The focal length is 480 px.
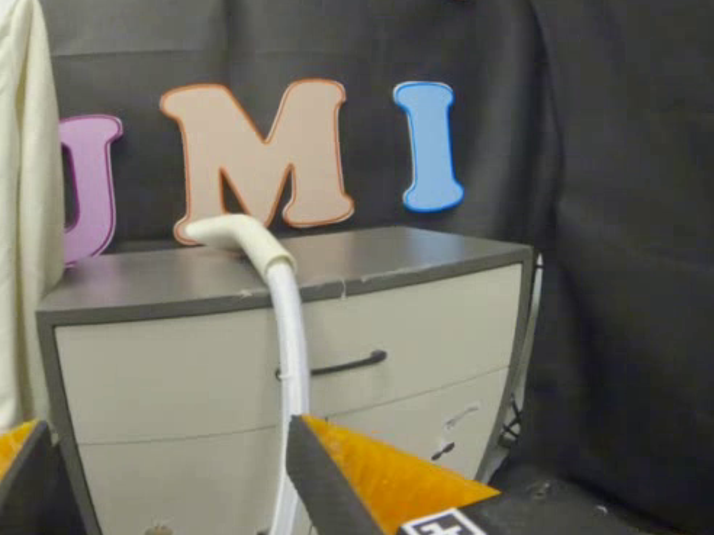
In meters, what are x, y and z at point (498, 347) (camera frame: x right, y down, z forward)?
(0.185, 0.112, 0.576)

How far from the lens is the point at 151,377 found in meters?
0.390

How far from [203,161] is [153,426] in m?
0.549

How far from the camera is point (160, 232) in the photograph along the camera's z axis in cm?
78.6

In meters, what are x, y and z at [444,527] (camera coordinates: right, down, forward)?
(0.025, 0.061, 0.086)

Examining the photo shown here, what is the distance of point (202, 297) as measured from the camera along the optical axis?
394 millimetres

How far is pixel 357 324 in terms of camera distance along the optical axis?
470 mm

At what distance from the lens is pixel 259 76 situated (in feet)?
2.599

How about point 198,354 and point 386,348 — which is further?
point 386,348

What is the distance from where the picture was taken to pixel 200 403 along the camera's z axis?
0.416 metres

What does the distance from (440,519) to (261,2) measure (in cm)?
94.8

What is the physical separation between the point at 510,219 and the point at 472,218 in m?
0.116

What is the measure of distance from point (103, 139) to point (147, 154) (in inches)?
3.28

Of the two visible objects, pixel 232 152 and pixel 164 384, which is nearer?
pixel 164 384

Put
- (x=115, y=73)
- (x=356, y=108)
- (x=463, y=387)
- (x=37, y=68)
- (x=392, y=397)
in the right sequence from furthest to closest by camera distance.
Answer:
(x=356, y=108) > (x=115, y=73) > (x=463, y=387) > (x=392, y=397) > (x=37, y=68)

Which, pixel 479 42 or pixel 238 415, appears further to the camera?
pixel 479 42

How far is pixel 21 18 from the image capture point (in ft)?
1.086

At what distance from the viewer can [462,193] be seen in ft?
3.426

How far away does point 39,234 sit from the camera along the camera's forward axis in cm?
37.8

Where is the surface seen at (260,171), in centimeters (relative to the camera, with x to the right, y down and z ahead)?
(-16.8, -19.7, 82.5)

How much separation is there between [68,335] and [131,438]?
0.451 feet

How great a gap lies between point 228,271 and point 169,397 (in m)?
0.170

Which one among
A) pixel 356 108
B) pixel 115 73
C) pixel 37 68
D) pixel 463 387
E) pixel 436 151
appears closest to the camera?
pixel 37 68
